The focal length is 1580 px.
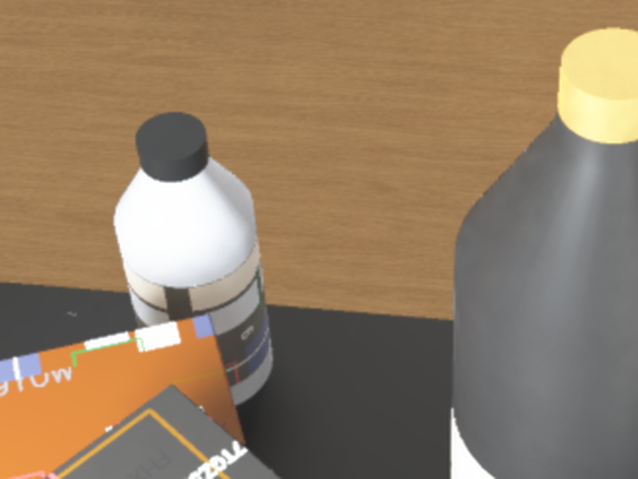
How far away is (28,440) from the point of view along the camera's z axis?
0.556m

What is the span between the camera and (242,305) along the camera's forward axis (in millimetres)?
715

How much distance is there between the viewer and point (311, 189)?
6.872 feet

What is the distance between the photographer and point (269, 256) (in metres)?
2.017

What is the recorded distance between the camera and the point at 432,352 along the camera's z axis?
2.538 ft

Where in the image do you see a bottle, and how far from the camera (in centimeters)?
(195, 246), 67.9 centimeters
